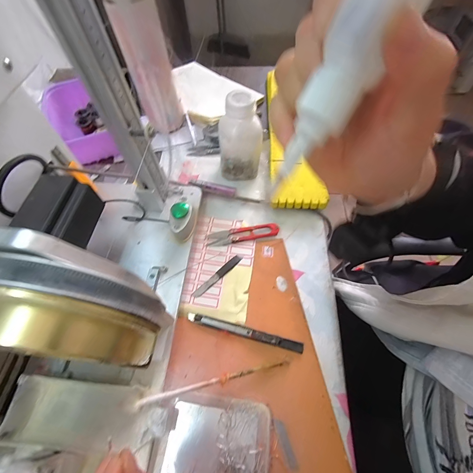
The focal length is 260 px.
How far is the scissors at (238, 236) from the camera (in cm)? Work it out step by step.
Edge pixels: (208, 240), (279, 227)
Physical size parallel to the image plane ≈ 10.1 cm
Size in pixels = √((279 - 208)² + (240 - 227)²) = 72 px
Depth = focal length · physical size / size in pixels = 260 · 10.1 / 72 = 36.5 cm
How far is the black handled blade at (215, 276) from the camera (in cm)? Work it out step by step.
Edge pixels: (193, 297), (240, 256)
Physical size parallel to the image plane ≈ 8.1 cm
Size in pixels = √((240 - 193)² + (297 - 256)²) = 62 px
Depth = focal length · physical size / size in pixels = 260 · 8.1 / 62 = 34.0 cm
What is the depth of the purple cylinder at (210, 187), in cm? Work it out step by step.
Edge pixels: (188, 183), (236, 194)
Physical size parallel to the image plane ≈ 7.6 cm
Size in pixels = √((236 - 188)² + (194 - 183)²) = 49 px
Depth = focal length · physical size / size in pixels = 260 · 7.6 / 49 = 40.3 cm
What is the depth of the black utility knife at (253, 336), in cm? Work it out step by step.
Edge pixels: (187, 314), (304, 349)
Physical size parallel to the image plane ≈ 14.0 cm
Size in pixels = √((304 - 187)² + (349 - 314)²) = 122 px
Depth = focal length · physical size / size in pixels = 260 · 14.0 / 122 = 29.8 cm
